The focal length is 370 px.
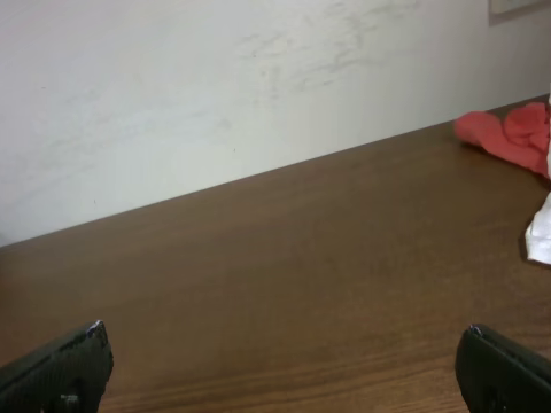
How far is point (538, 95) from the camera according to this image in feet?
1.968

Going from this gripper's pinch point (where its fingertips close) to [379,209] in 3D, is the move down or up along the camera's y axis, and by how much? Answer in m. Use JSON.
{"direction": "up", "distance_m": 0.031}

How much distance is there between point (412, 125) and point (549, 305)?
0.408 m

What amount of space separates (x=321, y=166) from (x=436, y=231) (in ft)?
0.796

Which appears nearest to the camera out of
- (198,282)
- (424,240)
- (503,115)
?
(424,240)

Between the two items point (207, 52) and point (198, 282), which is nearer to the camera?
point (198, 282)

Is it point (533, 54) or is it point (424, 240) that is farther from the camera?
point (533, 54)

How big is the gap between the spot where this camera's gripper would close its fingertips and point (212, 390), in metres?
0.230

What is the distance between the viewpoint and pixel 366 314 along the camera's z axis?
1.016ft

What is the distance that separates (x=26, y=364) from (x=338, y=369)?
0.242m

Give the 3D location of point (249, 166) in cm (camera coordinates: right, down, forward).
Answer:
(-4.4, -6.8, 64.1)

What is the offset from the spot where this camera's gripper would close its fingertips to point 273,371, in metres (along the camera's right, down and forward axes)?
(-0.003, 0.094, 0.194)

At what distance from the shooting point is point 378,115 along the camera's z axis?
0.607 metres

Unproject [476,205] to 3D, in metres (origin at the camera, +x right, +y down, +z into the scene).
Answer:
(0.214, -0.001, 0.388)

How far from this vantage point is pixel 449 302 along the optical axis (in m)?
0.295

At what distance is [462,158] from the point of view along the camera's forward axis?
0.478 m

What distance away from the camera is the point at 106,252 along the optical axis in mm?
542

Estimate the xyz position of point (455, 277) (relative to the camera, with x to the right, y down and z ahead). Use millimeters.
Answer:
(154, 61, 315)

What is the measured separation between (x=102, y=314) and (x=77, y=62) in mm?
378

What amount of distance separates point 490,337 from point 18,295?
0.593 m

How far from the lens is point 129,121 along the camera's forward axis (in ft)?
1.965

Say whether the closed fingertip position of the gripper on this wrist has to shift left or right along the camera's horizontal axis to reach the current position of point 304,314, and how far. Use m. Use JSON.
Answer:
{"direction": "right", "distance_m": 0.024}

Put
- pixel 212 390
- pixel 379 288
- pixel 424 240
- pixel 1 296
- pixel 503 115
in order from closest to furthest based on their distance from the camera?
1. pixel 212 390
2. pixel 379 288
3. pixel 424 240
4. pixel 1 296
5. pixel 503 115

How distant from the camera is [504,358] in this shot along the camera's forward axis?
7.5cm

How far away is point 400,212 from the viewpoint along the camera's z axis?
0.418m

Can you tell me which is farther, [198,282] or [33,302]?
[33,302]

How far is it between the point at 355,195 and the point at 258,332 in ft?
0.749
